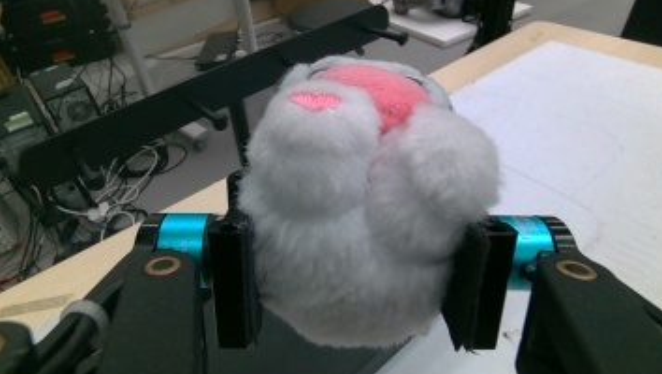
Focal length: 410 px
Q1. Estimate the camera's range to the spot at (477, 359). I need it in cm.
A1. around 29.3 cm

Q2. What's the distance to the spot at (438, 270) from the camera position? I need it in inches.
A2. around 3.3 in

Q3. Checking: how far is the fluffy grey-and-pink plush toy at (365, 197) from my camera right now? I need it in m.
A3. around 0.079 m

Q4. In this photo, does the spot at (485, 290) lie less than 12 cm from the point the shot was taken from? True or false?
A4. true

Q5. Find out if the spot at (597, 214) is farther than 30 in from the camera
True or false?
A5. false

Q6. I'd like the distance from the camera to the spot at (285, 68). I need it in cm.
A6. around 25.7 cm

